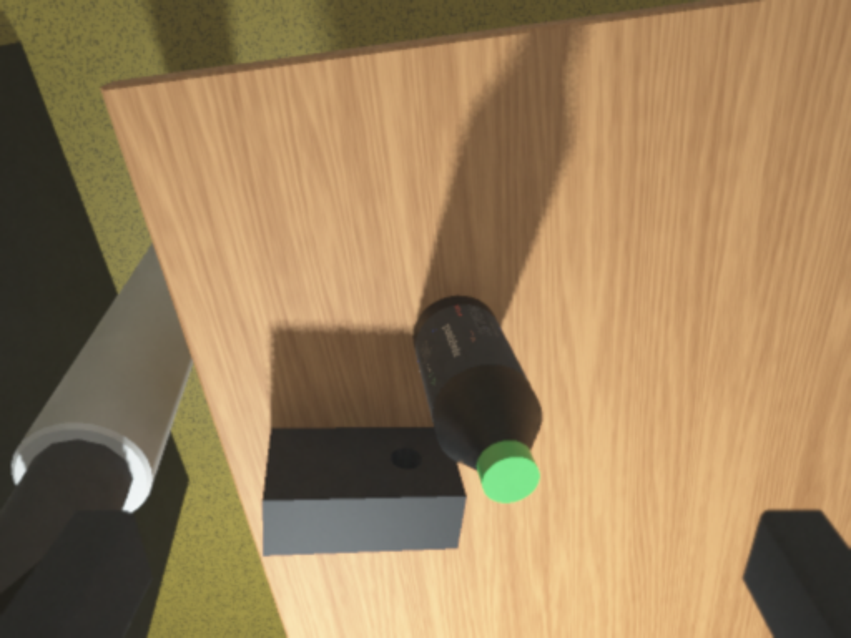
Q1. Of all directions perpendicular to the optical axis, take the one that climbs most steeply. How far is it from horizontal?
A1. 29 deg

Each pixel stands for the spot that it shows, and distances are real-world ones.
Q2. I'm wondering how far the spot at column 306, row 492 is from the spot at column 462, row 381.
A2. 13.9 centimetres

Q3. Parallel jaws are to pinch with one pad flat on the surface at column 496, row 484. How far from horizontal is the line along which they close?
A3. 90 deg

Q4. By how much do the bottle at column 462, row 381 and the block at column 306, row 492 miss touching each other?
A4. 5.1 centimetres

